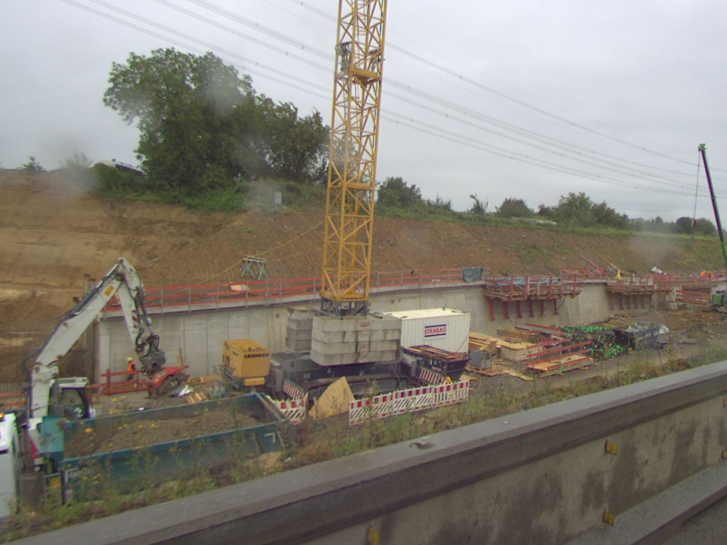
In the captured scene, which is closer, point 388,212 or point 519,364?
point 519,364

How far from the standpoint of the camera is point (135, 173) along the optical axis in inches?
2276

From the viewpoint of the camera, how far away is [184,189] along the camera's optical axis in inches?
2251

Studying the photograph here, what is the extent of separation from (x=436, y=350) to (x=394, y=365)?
8.93 ft

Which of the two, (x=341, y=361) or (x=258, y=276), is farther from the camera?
(x=258, y=276)

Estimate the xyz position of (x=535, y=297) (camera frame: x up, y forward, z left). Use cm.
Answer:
(-209, 4934, -1486)

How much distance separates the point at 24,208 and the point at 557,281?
4813 centimetres

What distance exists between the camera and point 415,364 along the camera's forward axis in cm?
2829

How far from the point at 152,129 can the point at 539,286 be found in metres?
37.4

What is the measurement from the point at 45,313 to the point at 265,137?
32381mm

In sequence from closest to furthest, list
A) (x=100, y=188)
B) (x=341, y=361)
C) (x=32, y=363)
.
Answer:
(x=32, y=363)
(x=341, y=361)
(x=100, y=188)

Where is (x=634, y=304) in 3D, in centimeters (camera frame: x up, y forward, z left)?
(-346, 6407, -3072)

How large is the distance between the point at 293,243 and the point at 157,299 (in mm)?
13459

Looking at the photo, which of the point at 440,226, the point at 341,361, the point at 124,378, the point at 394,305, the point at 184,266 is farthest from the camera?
the point at 440,226

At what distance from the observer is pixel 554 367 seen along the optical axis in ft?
104

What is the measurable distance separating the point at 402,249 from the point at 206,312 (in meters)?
21.3

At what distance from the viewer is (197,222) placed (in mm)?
50809

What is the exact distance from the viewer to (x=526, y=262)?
2330 inches

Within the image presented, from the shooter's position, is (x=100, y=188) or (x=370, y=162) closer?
(x=370, y=162)

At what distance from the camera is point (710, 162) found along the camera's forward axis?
54.6 m

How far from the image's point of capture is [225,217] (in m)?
49.8

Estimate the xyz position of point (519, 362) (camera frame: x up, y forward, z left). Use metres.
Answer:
(-5.29, 35.13, -9.58)

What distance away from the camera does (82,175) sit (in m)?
54.1
